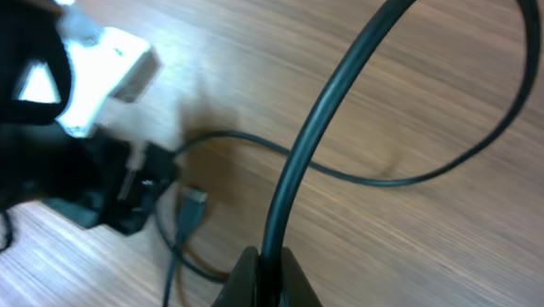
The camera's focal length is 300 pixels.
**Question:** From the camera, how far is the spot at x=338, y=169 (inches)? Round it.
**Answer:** 11

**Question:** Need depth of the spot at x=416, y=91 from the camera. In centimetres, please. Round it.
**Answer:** 28

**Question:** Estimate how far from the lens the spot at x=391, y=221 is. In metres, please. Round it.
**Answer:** 0.27

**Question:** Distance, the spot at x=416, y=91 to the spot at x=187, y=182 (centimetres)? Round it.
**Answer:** 23

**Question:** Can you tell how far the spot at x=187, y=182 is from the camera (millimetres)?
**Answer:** 290

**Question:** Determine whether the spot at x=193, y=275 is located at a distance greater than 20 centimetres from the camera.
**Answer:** yes

